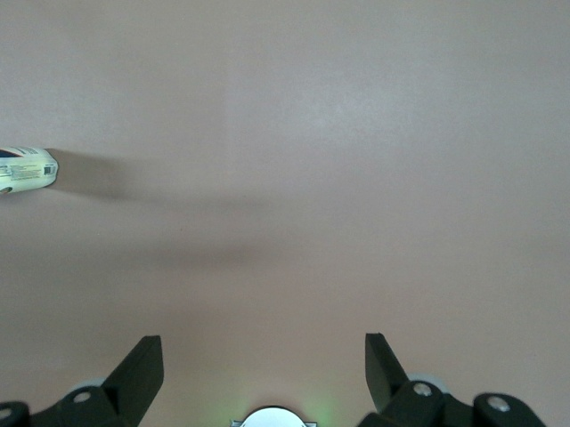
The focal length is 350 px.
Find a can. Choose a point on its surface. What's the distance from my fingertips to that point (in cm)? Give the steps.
Where the fingertips would meet: at (264, 340), depth ≈ 16.4 cm
Can: at (28, 169), depth ≈ 55.6 cm
Ahead = object depth - fingertip depth = 55.6 - 16.4 = 39.2 cm
Right of the fingertips ≈ -41.1 cm
Down from the fingertips ≈ -13.4 cm
Straight-line distance = √(ahead² + right² + down²) = √(39.2² + (-41.1)² + (-13.4)²) = 58.4 cm
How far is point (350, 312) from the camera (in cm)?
69.2
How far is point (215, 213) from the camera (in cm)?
65.1
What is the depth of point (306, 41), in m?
0.59
